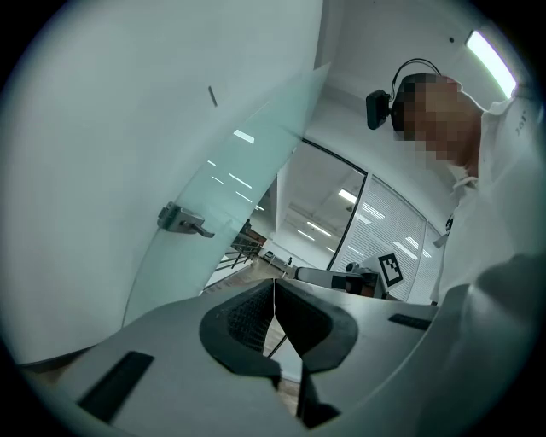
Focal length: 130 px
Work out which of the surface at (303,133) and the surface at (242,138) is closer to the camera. the surface at (242,138)
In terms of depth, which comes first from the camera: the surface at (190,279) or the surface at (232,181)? the surface at (232,181)
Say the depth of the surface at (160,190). about 37.4 cm
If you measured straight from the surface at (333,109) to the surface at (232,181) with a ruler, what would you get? about 193.0 cm
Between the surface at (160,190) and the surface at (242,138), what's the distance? about 35.3 cm
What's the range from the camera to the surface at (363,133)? about 132.8 cm
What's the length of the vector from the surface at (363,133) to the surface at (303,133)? about 89.5 cm
